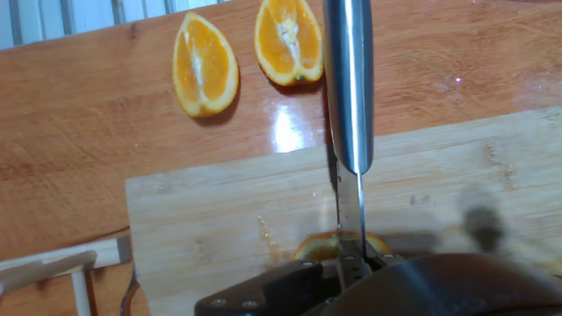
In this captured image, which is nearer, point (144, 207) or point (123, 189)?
point (144, 207)

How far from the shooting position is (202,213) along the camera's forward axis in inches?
11.83

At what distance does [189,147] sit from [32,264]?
0.469 feet

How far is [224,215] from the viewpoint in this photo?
0.30 meters

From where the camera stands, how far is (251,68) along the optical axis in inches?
12.81

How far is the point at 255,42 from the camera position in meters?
0.31

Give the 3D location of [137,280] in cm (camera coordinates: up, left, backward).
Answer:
(-9.1, 11.2, -30.0)

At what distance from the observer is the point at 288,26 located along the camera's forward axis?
29.0cm

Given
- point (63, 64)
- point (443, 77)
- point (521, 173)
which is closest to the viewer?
point (521, 173)

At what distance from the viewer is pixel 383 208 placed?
0.963 feet

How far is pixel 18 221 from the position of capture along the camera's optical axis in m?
0.33

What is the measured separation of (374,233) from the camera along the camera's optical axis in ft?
0.96

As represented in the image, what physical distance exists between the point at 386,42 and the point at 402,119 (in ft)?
0.21

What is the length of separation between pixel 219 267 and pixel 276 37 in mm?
176

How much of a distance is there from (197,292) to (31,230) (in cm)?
15.0

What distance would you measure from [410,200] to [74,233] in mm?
266

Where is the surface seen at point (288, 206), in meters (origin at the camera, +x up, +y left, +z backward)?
(-0.035, -0.001, -0.297)

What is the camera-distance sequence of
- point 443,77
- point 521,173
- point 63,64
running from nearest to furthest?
point 521,173
point 443,77
point 63,64

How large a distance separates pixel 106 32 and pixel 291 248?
0.774 ft

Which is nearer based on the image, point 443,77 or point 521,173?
point 521,173

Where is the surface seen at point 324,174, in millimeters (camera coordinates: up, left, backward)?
(-11, -28, -298)

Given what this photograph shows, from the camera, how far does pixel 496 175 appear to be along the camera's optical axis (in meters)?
0.29

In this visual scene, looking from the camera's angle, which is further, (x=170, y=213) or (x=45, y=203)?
(x=45, y=203)
